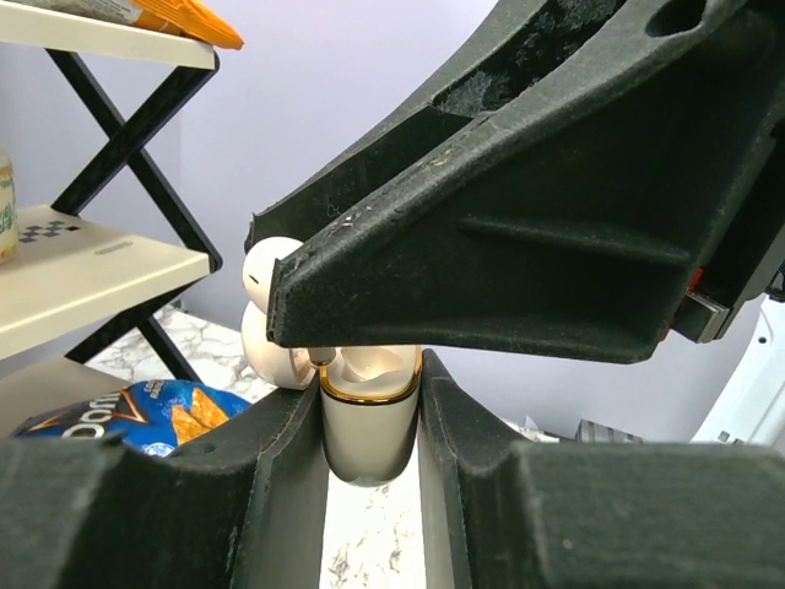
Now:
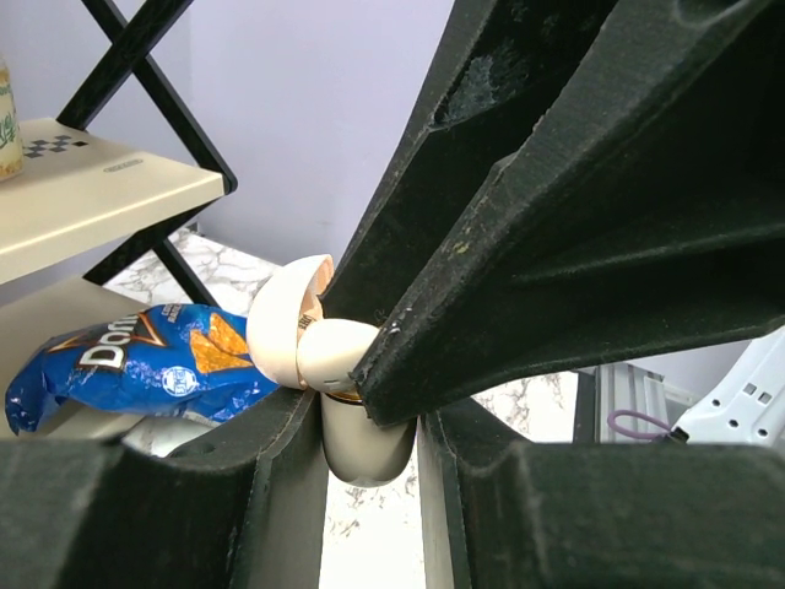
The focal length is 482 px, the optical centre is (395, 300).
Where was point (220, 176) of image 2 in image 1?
[206, 256]
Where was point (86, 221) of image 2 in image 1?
[76, 302]
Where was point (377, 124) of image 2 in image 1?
hidden
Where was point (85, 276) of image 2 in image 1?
[67, 355]
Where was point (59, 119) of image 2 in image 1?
[54, 206]
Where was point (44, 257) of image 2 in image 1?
[34, 336]
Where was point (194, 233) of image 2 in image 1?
[178, 310]
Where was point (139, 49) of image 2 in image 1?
[134, 144]
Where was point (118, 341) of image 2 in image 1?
[99, 419]
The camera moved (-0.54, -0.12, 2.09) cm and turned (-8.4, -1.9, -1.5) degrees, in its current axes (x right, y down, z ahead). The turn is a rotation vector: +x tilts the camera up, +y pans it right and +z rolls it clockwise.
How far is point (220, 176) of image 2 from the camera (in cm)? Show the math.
In image 1: (206, 256)
Lens distortion: small
Corrected for the turn = (206, 256) rotated by (8.4, 1.9, 1.5) degrees = (222, 179)
Parallax in y = 179 - 176 = 3 px, too small to triangulate
Estimated depth: about 48.0 cm
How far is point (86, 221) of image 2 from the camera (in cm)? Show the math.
In image 1: (76, 302)
Lens distortion: small
Corrected for the turn = (76, 302) rotated by (8.4, 1.9, 1.5) degrees = (96, 223)
Parallax in x = 96 - 86 = 10 px
Pixels from centre = 96 - 395 = -299 px
Depth = (focal length * move right - pixels from centre * move ahead) / parallax = (482 * (-0.54) - (-299) * 2.09) / 10 = (-260.28 - (-624.91)) / 10 = 364.63 / 10 = 36.5 cm
